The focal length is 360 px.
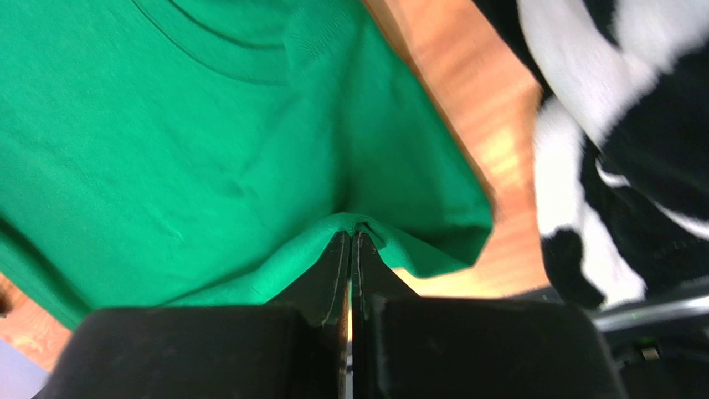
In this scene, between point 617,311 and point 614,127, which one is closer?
point 614,127

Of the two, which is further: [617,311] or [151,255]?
[151,255]

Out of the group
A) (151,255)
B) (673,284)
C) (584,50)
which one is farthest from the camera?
(151,255)

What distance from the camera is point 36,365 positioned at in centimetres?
62.9

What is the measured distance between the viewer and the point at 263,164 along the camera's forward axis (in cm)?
24.4

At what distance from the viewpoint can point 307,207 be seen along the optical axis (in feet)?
0.83

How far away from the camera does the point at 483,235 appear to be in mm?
220

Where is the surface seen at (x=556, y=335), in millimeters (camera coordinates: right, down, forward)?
(18, 12, 32)

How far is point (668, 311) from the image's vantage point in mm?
212

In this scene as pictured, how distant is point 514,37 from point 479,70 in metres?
0.02

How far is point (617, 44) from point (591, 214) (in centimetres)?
11.9

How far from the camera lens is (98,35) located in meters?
0.22

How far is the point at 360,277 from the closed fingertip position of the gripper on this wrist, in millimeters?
56

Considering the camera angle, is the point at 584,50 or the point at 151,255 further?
the point at 151,255

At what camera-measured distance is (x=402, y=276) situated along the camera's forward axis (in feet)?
0.86

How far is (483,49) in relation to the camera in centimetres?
16.9

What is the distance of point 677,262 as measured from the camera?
0.18 meters

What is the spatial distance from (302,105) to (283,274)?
5.28 inches

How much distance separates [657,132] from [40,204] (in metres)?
0.46

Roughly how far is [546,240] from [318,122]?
5.59 inches

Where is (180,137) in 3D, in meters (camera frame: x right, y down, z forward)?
(-0.120, -0.043, 0.250)

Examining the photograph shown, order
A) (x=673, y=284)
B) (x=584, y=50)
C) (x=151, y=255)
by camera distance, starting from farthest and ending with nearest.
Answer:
(x=151, y=255) > (x=673, y=284) > (x=584, y=50)

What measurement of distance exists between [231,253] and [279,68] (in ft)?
0.56

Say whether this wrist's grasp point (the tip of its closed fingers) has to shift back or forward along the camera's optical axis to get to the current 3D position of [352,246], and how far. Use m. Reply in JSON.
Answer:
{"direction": "back", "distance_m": 0.026}

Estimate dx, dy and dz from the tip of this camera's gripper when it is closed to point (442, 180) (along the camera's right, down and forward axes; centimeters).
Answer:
(5.5, -2.8, 6.1)

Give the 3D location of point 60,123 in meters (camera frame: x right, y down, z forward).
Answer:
(-0.228, -0.059, 0.278)

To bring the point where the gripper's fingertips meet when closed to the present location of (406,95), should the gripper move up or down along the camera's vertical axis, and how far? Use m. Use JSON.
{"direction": "up", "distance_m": 0.072}
